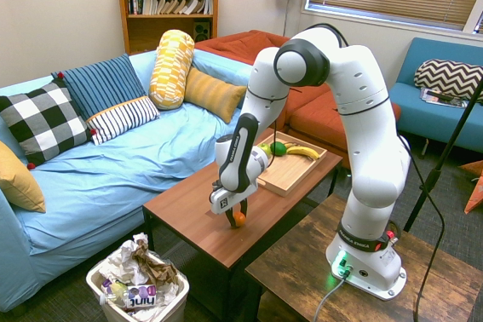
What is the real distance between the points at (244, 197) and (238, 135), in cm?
33.7
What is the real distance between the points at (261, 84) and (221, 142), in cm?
25.7
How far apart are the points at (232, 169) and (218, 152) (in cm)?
12.6
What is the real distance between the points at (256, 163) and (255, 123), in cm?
16.3
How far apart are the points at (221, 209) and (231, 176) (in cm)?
20.4
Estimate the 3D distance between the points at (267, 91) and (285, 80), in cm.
5.2
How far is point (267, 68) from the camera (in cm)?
85.0
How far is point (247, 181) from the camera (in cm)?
98.1
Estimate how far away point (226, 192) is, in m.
1.146
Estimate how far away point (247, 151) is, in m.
0.939
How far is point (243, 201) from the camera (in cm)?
122.2
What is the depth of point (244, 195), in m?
1.208
